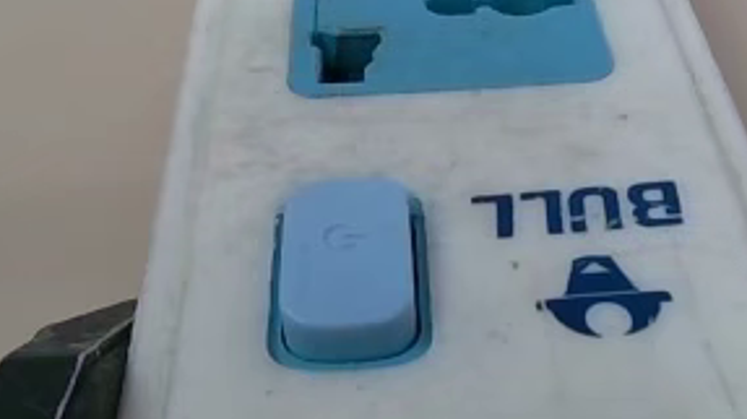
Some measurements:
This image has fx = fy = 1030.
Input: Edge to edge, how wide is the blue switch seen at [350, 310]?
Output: 1.1 cm
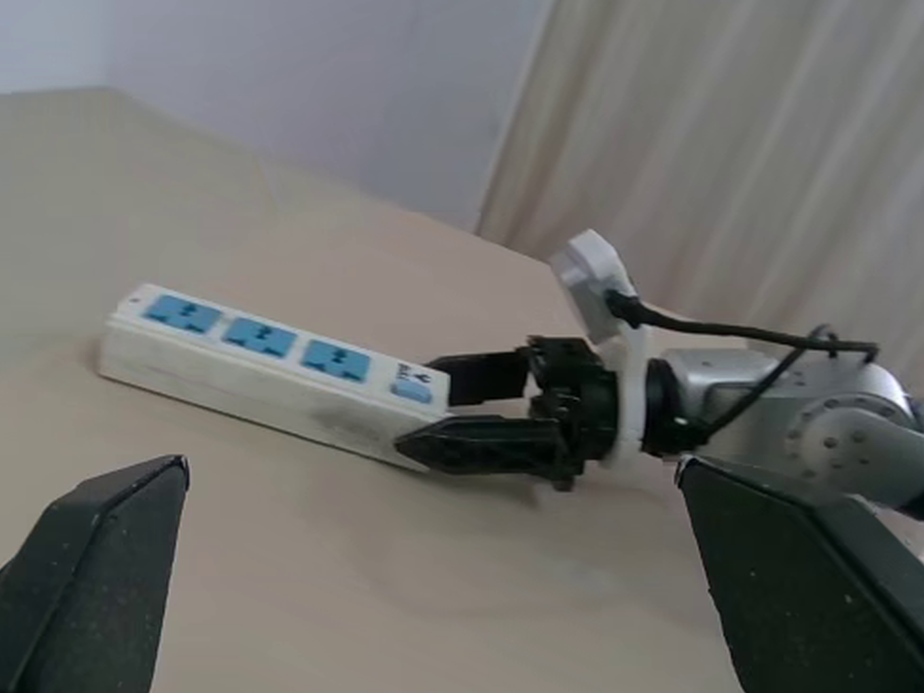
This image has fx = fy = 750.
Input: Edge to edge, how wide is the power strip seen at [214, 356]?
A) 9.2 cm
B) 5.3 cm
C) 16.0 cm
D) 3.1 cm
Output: B
